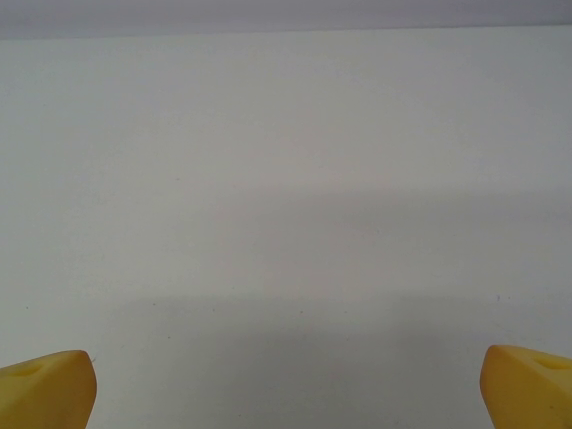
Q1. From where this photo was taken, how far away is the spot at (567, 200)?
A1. 22.2 cm

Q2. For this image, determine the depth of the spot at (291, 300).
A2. 18.3 cm

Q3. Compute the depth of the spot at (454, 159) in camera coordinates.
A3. 24.8 cm

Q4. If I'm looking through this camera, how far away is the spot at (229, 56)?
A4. 35.0 cm

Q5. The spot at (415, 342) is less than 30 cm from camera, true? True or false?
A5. true

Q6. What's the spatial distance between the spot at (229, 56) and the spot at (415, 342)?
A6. 28.8 cm

